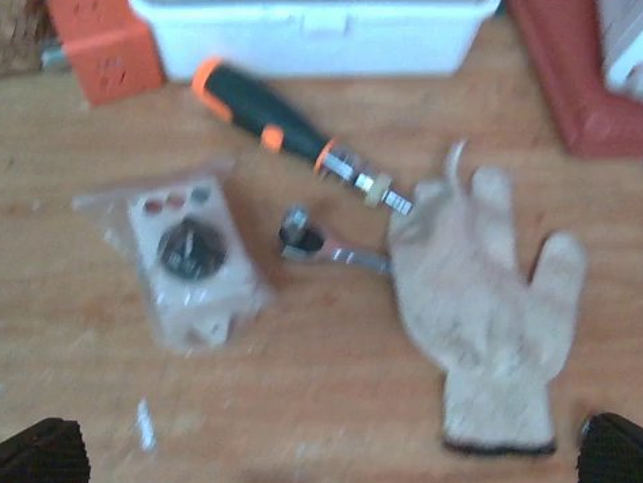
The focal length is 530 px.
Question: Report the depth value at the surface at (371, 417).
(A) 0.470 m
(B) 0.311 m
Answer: (B) 0.311 m

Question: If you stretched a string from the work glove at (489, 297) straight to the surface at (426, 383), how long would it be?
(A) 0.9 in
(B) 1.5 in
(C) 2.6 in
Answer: (C) 2.6 in

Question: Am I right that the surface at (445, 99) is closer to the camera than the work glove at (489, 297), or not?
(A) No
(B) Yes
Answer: (A) No

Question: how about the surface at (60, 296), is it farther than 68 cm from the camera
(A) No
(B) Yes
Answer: (A) No

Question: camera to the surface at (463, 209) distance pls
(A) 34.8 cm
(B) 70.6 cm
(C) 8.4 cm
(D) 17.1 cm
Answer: (A) 34.8 cm

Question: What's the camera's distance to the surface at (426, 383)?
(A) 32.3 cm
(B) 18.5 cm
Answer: (A) 32.3 cm

